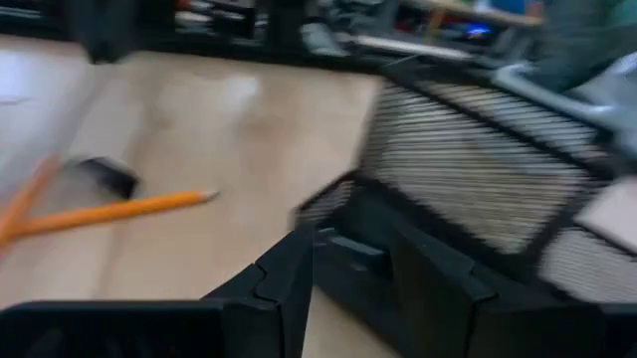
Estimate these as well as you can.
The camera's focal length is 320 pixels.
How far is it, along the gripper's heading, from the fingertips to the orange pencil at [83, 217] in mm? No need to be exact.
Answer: around 56 mm
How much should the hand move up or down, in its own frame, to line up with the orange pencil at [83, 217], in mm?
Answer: down by 22 mm
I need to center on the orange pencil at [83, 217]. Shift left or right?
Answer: left
